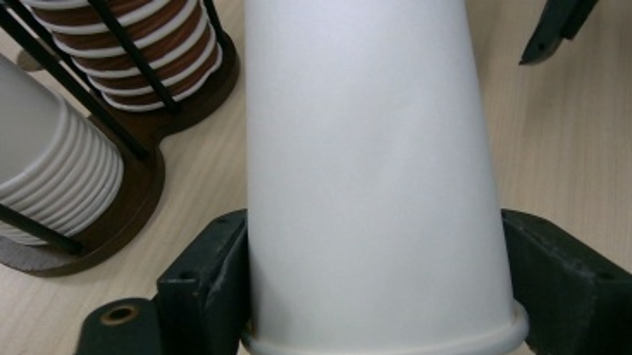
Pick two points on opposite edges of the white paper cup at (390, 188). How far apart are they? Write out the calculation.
True size ≈ 5.2 cm
Edges: (248, 188), (495, 188)
Size in the image = 495 - 248 = 247 px
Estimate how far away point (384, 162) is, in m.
0.069
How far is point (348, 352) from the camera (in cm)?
6.6
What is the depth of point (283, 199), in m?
0.074
